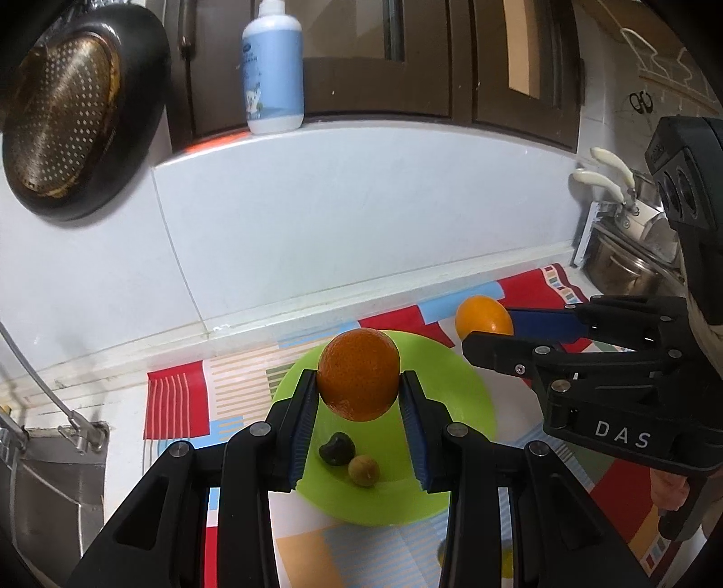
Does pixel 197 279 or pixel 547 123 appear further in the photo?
pixel 547 123

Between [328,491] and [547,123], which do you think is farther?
[547,123]

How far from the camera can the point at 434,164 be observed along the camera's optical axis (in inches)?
11.10

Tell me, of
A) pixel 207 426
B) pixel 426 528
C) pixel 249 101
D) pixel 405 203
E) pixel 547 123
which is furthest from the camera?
pixel 547 123

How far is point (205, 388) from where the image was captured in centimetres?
28.1

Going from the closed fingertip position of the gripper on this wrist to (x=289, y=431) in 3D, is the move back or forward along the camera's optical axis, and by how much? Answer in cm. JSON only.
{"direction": "back", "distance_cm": 5.4}

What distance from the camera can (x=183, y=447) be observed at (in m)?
0.062

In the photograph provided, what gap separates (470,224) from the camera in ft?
1.157

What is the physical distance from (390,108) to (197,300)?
331mm

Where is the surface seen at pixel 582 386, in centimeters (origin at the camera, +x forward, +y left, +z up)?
(6.2, -6.9, -2.4)

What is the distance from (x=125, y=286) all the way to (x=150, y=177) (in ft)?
0.412

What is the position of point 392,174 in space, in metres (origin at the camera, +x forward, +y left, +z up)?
(0.274, -0.037, 0.142)

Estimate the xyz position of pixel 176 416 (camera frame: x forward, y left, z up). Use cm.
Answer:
(24.8, 20.7, -12.4)

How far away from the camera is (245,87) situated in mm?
186

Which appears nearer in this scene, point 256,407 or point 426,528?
point 426,528

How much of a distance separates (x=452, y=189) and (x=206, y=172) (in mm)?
279

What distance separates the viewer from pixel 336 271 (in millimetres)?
324

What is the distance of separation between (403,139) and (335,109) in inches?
3.72

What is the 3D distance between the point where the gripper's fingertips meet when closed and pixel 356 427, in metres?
0.145

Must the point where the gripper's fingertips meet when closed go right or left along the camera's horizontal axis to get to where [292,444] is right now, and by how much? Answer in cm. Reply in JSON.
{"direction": "left", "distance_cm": 1.9}

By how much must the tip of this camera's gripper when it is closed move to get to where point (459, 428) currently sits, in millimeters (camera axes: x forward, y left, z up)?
(-55, -31, -3)

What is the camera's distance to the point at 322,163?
243 millimetres

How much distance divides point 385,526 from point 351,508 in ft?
0.115

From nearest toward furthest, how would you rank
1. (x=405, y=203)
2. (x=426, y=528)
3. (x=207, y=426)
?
1. (x=426, y=528)
2. (x=207, y=426)
3. (x=405, y=203)

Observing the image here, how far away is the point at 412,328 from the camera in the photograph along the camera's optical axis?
1.159 feet

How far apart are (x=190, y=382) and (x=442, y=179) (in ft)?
1.277

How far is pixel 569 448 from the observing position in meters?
0.202
